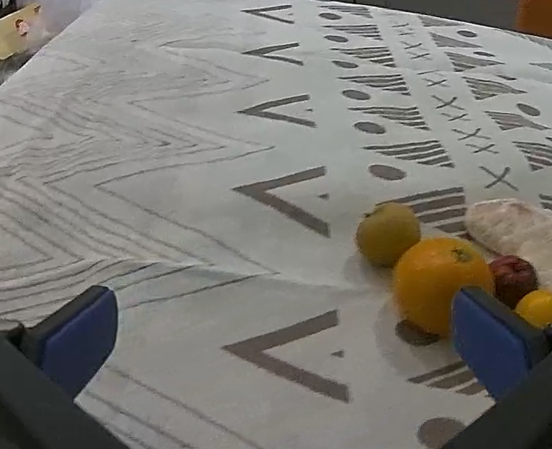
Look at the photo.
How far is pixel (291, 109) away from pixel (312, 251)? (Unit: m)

0.119 meters.

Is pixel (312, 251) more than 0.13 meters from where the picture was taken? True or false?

True.

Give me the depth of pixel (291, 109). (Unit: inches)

13.4 inches.

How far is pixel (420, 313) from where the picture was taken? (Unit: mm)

214 millimeters.

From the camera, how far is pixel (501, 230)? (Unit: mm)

262 millimeters.

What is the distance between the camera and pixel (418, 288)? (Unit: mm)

213 millimeters.

